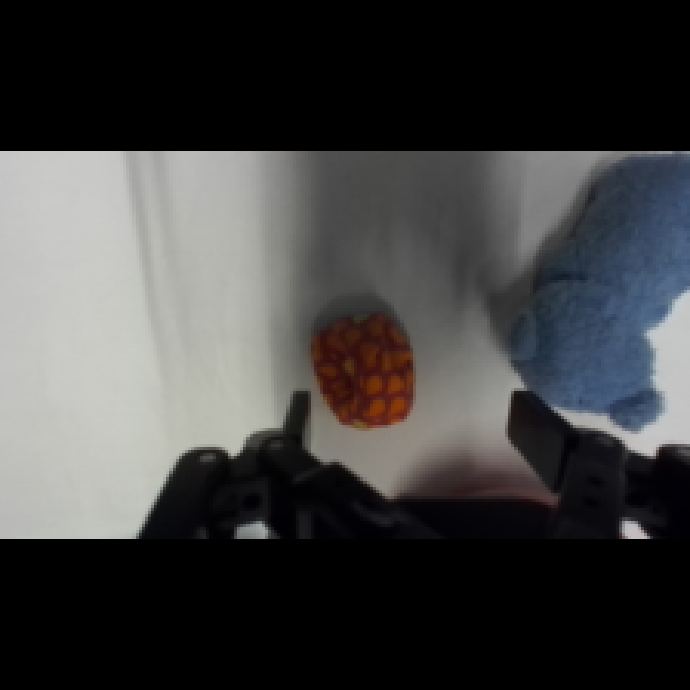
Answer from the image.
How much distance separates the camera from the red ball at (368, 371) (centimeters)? I'd estimate 20.6 cm.
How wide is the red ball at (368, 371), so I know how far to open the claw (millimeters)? I'd say 60 mm.
